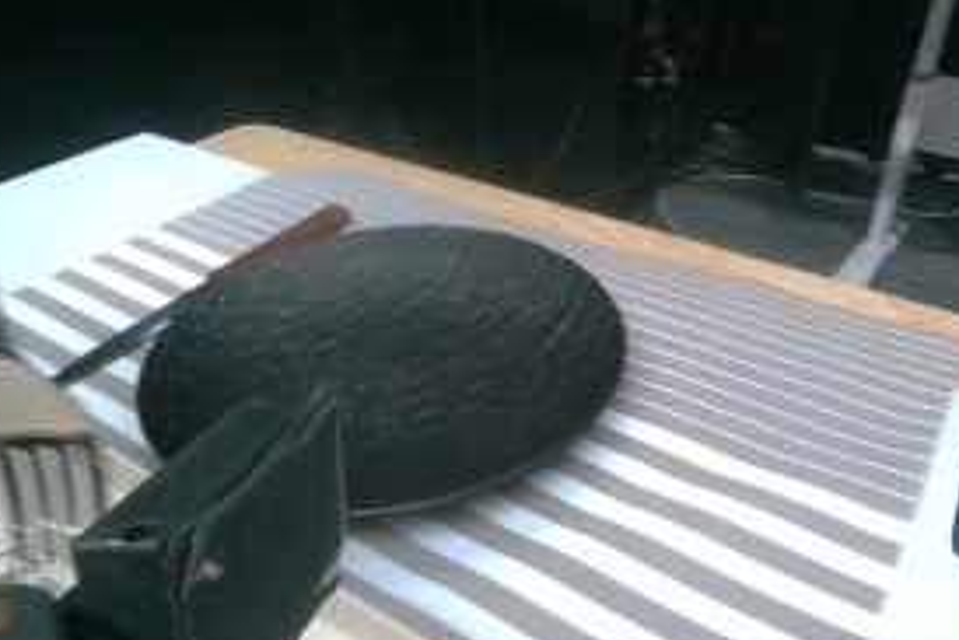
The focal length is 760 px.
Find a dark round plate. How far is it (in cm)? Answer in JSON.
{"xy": [456, 330], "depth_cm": 36.2}
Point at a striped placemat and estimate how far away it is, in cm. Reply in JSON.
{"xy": [652, 585], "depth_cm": 26.1}
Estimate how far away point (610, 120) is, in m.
1.534
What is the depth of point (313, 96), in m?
1.429
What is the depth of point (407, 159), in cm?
160.3
